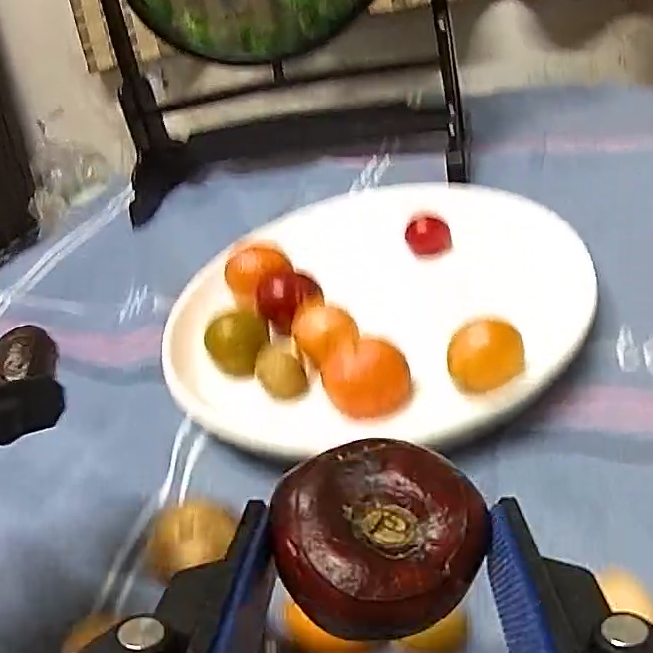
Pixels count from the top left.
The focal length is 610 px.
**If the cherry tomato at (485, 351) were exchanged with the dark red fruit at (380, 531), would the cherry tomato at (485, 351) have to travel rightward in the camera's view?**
no

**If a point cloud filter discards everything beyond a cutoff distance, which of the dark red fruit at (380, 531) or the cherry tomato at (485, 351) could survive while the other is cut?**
the dark red fruit

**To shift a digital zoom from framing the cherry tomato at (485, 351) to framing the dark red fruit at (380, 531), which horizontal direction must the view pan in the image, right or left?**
left

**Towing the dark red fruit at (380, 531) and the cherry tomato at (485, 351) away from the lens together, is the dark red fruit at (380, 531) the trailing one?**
yes

